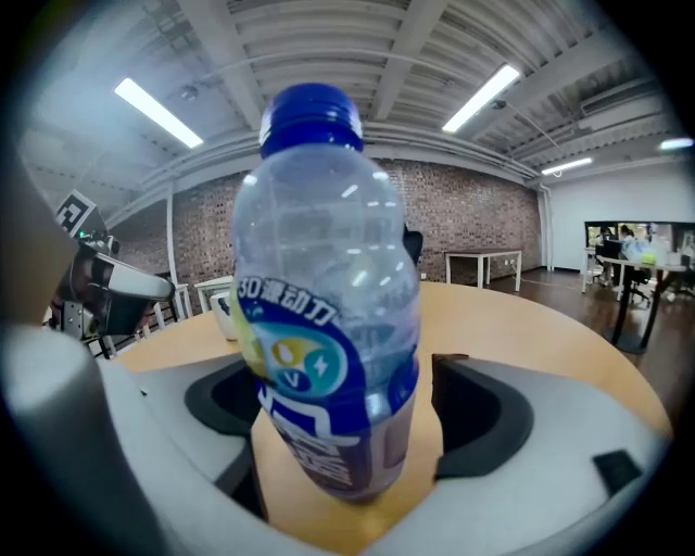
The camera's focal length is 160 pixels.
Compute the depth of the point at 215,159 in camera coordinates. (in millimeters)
about 1873 millimeters

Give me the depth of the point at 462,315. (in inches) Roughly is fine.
about 10 inches

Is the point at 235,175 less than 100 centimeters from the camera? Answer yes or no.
no

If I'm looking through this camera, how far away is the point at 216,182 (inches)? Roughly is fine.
about 79 inches

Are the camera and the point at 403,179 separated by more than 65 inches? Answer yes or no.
yes

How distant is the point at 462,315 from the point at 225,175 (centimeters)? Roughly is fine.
about 325 centimeters

